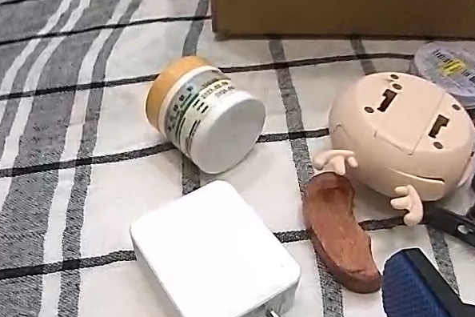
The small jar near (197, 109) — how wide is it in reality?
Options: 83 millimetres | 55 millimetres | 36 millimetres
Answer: 36 millimetres
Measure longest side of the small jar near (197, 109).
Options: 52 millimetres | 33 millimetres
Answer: 52 millimetres
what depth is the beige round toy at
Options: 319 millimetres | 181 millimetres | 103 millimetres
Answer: 181 millimetres
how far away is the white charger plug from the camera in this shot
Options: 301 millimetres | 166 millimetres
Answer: 166 millimetres
